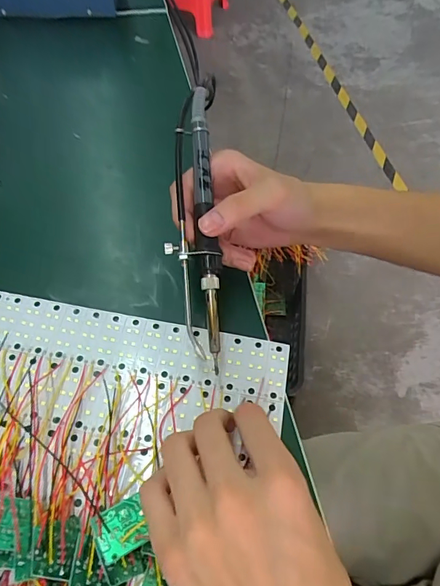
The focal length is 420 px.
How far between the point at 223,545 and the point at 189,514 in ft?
0.071

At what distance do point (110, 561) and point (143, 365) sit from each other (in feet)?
0.411

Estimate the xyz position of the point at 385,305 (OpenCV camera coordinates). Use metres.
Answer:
(0.469, 0.037, 1.198)

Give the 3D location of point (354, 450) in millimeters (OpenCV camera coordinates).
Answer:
(136, 159, 426)

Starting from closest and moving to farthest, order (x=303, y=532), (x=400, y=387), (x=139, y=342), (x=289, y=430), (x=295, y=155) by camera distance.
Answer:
1. (x=303, y=532)
2. (x=289, y=430)
3. (x=139, y=342)
4. (x=400, y=387)
5. (x=295, y=155)

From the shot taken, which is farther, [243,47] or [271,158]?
[243,47]

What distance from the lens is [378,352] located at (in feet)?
3.736

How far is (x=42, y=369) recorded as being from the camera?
30.3 cm

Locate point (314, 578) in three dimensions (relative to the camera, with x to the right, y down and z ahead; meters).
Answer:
(0.041, 0.123, 0.180)

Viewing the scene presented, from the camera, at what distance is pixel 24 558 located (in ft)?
0.737

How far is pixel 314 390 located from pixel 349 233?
780 mm

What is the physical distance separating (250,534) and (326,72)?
82.68 inches

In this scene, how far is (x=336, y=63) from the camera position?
1.970 m

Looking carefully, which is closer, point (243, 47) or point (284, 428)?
point (284, 428)

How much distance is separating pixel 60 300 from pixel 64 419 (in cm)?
9.5

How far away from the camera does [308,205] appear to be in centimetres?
32.8

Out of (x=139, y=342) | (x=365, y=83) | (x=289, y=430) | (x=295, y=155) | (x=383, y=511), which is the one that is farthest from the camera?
(x=365, y=83)

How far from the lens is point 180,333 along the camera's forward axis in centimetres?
32.3

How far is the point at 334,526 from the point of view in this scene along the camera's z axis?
0.388 m

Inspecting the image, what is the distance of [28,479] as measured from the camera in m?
0.261

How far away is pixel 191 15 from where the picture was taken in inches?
74.20

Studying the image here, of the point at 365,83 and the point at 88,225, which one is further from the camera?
the point at 365,83

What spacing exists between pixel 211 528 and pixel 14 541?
121 mm
